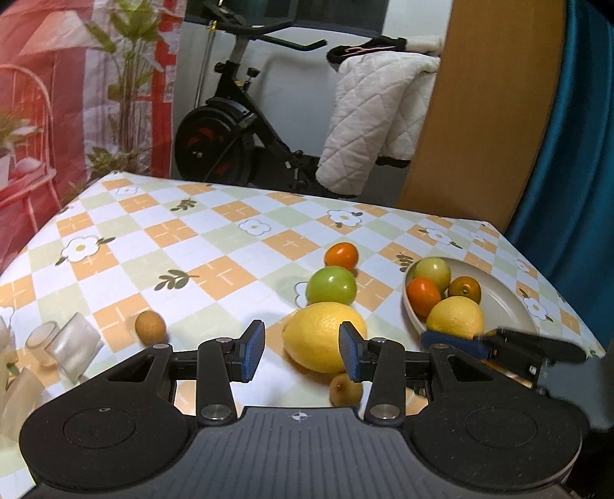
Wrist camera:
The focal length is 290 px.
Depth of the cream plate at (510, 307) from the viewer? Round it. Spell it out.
thirty-one centimetres
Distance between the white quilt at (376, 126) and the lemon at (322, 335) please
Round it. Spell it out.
seventy-four centimetres
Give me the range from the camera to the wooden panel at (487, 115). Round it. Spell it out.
fifty-two centimetres
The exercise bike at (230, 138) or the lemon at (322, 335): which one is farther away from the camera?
the exercise bike
